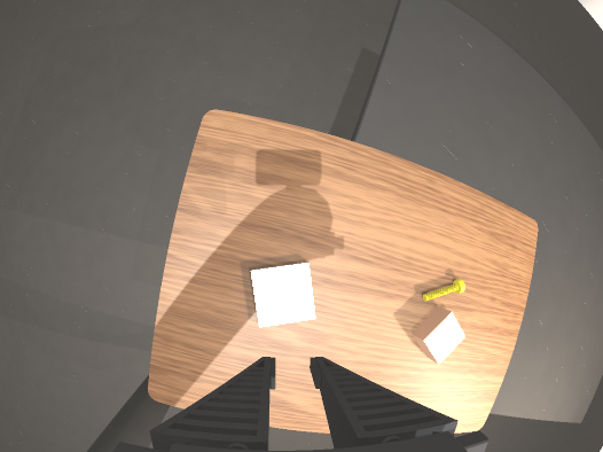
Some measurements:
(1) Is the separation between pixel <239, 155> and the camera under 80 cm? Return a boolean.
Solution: True
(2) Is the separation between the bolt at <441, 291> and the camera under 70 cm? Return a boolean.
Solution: True
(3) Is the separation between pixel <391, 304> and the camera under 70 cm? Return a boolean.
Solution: True
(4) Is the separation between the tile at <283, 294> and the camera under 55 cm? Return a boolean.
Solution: True
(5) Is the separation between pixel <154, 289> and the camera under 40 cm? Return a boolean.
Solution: False
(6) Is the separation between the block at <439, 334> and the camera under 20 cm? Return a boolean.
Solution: False
